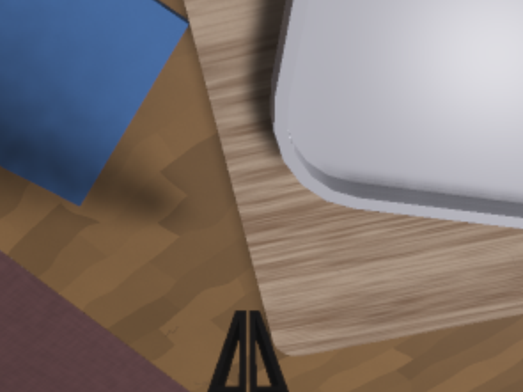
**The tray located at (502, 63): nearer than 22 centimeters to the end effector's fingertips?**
yes

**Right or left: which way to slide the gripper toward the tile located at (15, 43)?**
To line up with the tile located at (15, 43), the gripper must shift left.

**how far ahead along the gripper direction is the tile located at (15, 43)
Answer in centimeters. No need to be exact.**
For the fingertips to be even with the tile located at (15, 43), the arm must advance 4 centimeters.

